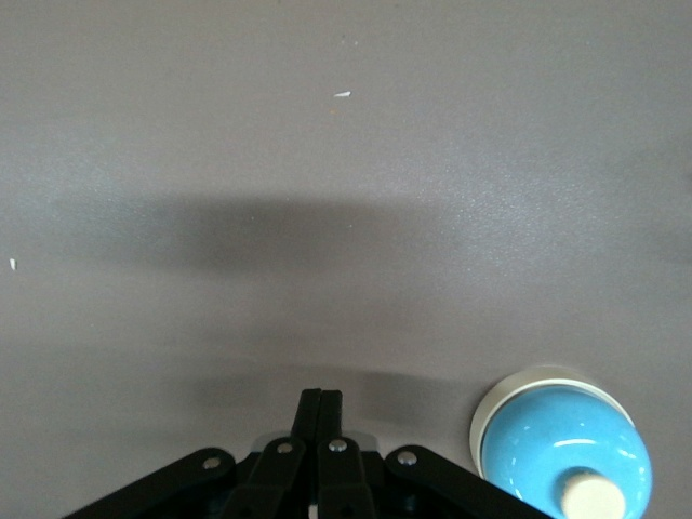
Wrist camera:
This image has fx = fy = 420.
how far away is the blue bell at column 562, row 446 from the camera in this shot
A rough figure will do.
15 centimeters.
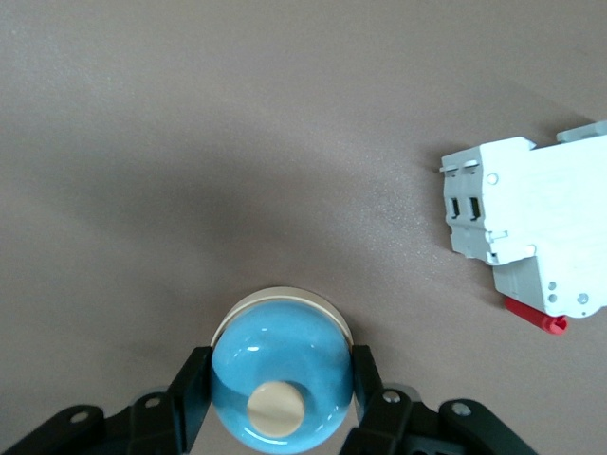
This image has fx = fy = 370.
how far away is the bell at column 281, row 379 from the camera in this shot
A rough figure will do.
13 centimeters.
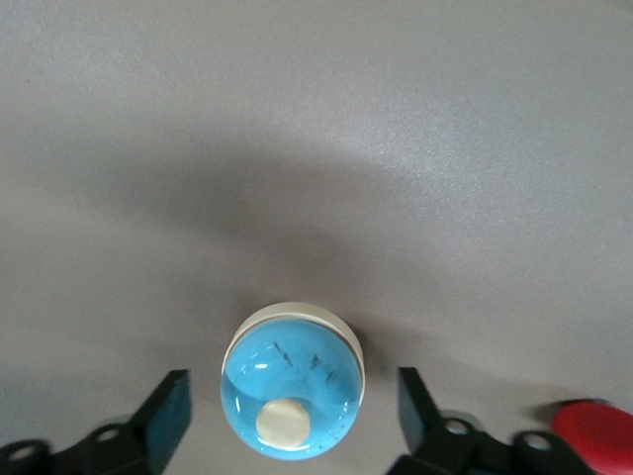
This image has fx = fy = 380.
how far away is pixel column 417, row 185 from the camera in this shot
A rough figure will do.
16 centimeters.
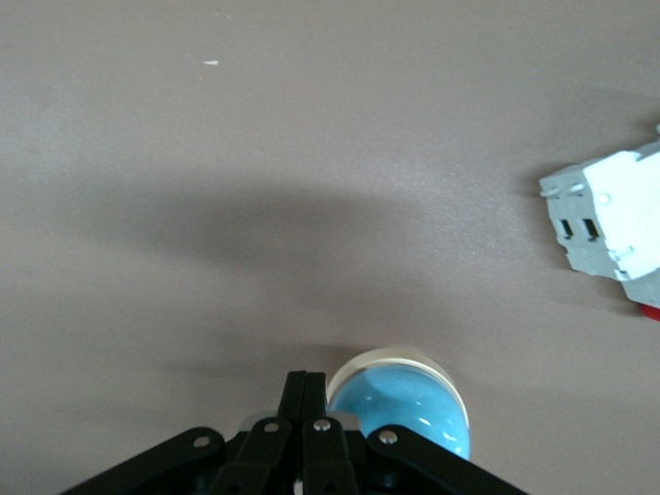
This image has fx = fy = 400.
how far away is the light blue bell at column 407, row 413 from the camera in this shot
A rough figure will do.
15 centimeters.
